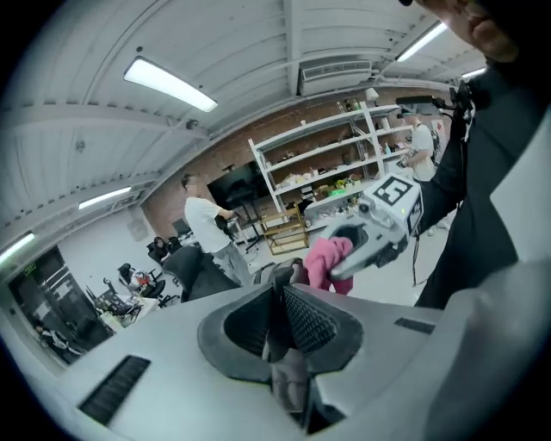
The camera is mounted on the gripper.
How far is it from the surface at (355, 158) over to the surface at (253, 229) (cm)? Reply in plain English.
The surface at (355, 158) and the surface at (253, 229) are 291.1 cm apart.
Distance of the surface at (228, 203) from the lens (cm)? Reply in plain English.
In camera coordinates, the surface at (228, 203) has a depth of 265.9 cm.
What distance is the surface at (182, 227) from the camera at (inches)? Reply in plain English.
In camera coordinates, the surface at (182, 227) has a depth of 118.2 in.
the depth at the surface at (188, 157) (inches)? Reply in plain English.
The z-distance from the camera to the surface at (188, 157) is 103.9 in.
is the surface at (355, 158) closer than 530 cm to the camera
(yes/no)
yes
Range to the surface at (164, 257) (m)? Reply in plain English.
The surface at (164, 257) is at a depth of 2.389 m.
